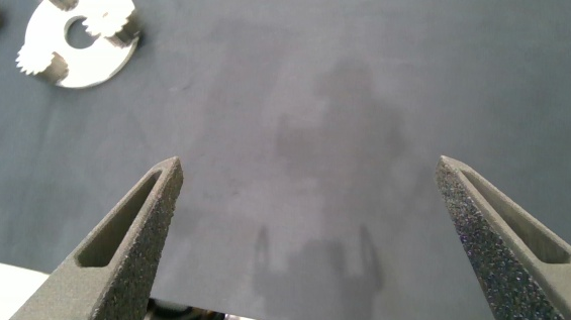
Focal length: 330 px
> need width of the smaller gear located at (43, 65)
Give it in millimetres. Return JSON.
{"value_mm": 31}
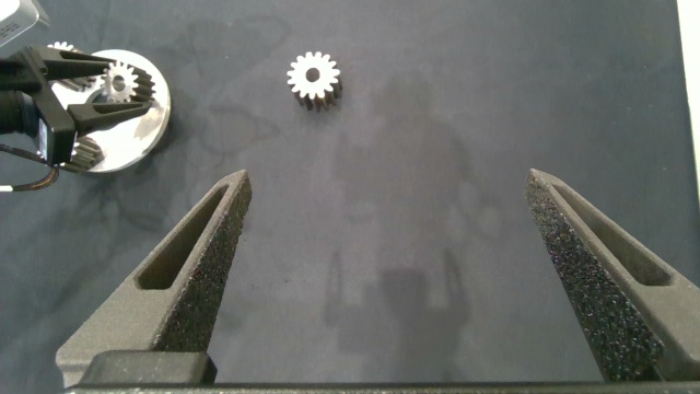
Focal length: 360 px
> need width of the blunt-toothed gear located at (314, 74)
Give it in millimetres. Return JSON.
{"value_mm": 50}
